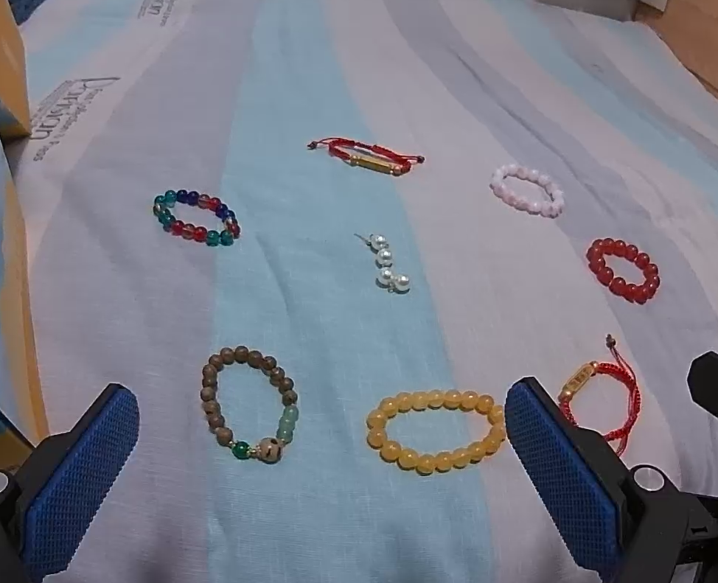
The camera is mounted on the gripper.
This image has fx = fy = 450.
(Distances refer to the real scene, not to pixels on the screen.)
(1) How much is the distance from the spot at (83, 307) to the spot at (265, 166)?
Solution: 7.9 inches
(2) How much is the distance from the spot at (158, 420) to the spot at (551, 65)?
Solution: 37.1 inches
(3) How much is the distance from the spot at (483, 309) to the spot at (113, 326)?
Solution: 9.4 inches
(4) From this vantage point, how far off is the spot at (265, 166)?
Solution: 15.0 inches
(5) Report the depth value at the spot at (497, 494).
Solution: 8.4 inches
